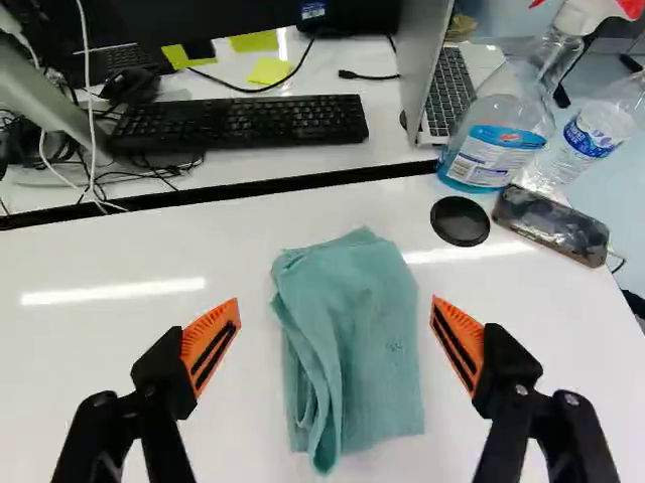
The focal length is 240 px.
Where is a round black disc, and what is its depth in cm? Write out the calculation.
Position in the image: (459, 221)
Edge pixels: (430, 221), (489, 221)
Span in pixels = 489 - 430 = 59 px
Real span ≈ 9.0 cm
Distance from the camera = focal length · real span / span in pixels = 240 · 9.0 / 59 = 36.6 cm
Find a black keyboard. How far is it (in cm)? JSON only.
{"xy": [241, 121], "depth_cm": 41.7}
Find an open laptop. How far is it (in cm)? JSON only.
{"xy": [448, 86], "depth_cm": 46.8}
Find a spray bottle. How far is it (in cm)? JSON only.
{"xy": [494, 151], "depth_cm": 31.3}
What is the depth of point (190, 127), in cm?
40.9
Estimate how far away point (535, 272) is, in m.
0.339
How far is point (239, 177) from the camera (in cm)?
40.7
